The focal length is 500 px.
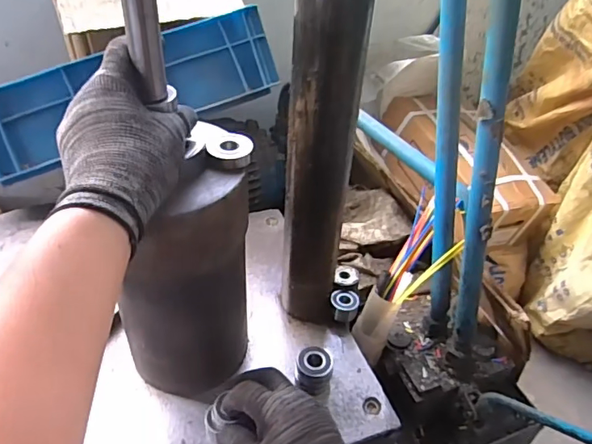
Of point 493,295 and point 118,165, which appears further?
point 493,295

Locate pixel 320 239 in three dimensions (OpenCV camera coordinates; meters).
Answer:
(0.027, 0.019, 0.562)

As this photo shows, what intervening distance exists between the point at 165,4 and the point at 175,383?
522 millimetres

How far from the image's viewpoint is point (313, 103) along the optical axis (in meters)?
0.433

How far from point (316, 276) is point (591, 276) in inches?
23.82

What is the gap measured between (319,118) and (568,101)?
813mm

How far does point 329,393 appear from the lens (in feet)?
1.802

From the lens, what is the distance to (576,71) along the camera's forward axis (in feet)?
3.334

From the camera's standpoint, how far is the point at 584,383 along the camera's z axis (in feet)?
3.631

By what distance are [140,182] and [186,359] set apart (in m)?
0.238

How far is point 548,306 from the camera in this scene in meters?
1.025

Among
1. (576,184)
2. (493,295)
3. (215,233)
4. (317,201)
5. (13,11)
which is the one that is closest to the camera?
(215,233)

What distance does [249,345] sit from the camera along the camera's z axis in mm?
599

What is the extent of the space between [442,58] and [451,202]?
0.552 feet

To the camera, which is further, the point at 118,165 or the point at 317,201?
the point at 317,201

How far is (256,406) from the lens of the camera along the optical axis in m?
0.437

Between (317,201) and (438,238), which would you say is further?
(438,238)

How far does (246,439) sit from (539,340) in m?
0.934

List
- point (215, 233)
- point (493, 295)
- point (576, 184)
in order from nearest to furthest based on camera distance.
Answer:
point (215, 233) → point (493, 295) → point (576, 184)

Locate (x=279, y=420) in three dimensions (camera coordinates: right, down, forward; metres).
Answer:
(-0.014, 0.166, 0.420)

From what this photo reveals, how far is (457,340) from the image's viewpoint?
651mm

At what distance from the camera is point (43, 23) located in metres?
0.879

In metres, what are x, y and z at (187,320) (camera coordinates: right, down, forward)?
(-0.097, 0.088, 0.449)
